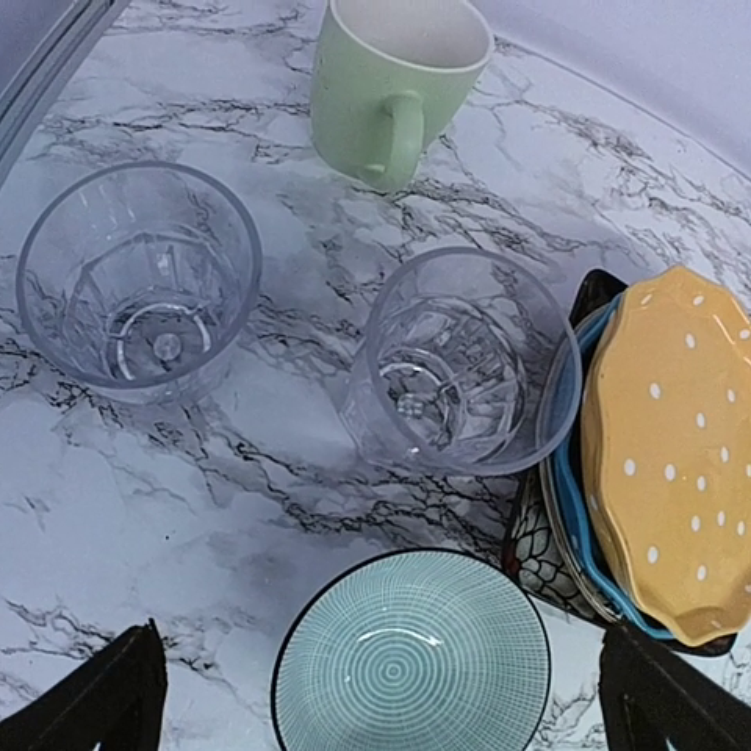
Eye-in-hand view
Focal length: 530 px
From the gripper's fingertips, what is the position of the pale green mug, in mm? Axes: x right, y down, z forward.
(9, -188, 100)
